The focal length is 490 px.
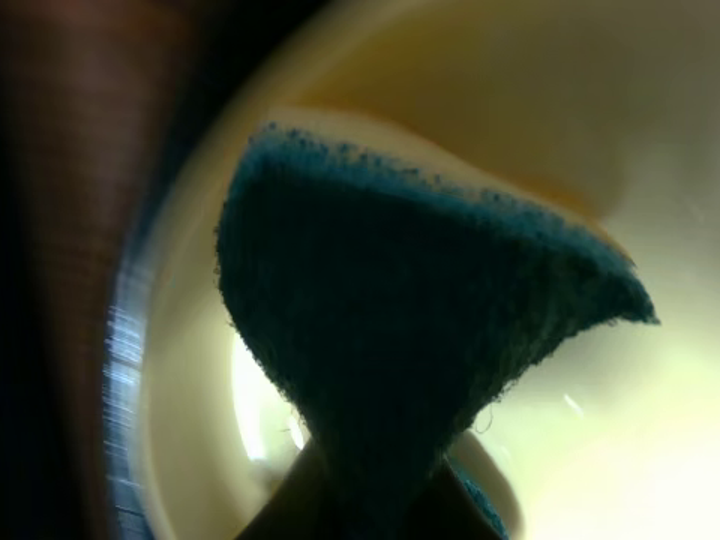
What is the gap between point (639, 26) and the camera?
7.6cm

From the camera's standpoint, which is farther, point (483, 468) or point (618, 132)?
point (483, 468)

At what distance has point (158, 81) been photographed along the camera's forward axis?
0.275 ft

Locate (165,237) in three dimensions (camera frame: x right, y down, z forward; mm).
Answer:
(-38, -6, 96)

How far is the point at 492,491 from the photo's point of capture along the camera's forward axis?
0.372 ft

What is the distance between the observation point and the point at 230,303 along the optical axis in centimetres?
9.5

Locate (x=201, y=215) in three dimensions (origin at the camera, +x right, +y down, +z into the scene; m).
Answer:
(-0.030, -0.010, 0.093)

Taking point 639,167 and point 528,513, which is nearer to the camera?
point 639,167

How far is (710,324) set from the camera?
93 millimetres

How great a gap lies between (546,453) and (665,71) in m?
0.08

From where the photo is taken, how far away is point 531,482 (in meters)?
0.11

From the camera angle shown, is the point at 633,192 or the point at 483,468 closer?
the point at 633,192

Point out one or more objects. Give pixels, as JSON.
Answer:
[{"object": "sponge", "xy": [398, 330]}]

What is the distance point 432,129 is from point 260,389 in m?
0.07

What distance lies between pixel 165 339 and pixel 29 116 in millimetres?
49

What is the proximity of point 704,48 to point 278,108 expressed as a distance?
70mm

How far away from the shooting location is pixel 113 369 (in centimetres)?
10.9

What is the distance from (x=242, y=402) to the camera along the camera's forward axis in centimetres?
11.1
